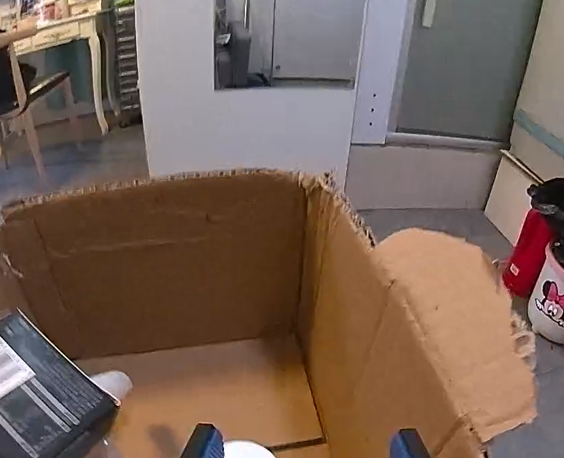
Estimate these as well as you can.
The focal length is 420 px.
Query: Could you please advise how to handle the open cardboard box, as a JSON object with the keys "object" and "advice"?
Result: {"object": "open cardboard box", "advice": "Support it from underneath and avoid pulling on its torn edges."}
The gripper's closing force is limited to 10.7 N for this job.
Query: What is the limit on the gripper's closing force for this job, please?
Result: The gripper's closing force is limited to 10.7 N.
Query: Tell me whether the box at <186, 266> is closer to the camera than pixel <142, 30>. (yes/no)
Result: Yes
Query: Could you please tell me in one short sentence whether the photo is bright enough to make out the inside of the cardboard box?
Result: Yes, the lighting is bright enough to see the inside of the cardboard box.
Query: Is pixel <229, 119> less than 70 cm away from where the picture was taken? (yes/no)
Result: No
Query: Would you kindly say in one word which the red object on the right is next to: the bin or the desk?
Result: Bin
